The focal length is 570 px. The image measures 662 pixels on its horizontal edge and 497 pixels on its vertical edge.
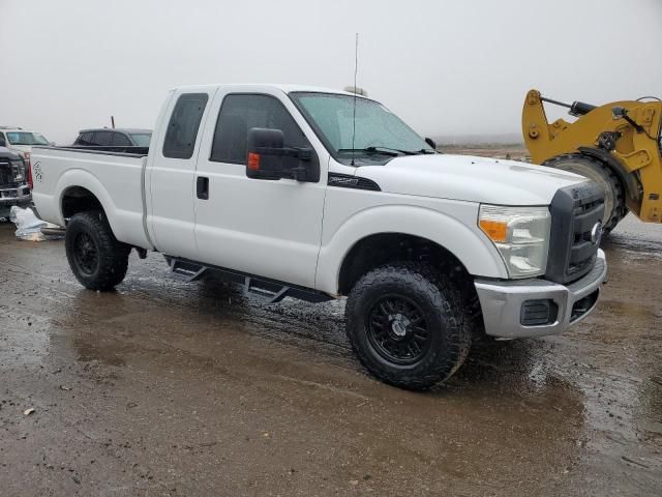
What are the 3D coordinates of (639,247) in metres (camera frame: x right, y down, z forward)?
(5.01, -0.01, 9.20)

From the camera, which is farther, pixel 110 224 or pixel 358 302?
pixel 110 224

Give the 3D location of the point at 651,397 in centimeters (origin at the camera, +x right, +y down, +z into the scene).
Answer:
(215, 100, 380)

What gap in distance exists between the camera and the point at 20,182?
1035cm

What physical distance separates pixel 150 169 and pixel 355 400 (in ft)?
9.41

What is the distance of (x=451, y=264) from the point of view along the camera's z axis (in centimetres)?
381

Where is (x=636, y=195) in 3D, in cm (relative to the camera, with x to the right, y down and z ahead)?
(458, -80, 848)

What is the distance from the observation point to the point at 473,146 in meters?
56.1

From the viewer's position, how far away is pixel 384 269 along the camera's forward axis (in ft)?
12.6

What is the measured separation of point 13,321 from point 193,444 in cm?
293

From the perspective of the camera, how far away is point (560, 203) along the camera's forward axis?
3398mm

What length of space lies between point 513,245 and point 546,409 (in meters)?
1.13

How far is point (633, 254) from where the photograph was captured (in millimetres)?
8633

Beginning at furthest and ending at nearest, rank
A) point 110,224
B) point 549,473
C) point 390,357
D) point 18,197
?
point 18,197 → point 110,224 → point 390,357 → point 549,473

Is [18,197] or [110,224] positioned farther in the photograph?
[18,197]

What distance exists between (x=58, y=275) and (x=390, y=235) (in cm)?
477

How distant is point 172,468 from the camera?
2.88 metres

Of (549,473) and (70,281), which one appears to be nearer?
(549,473)

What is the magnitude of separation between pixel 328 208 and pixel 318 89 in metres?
1.26

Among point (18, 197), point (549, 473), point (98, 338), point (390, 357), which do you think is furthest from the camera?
point (18, 197)

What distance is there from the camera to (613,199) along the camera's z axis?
8.50 metres

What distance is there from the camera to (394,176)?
3.70 m

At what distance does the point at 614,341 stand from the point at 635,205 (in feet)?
15.6
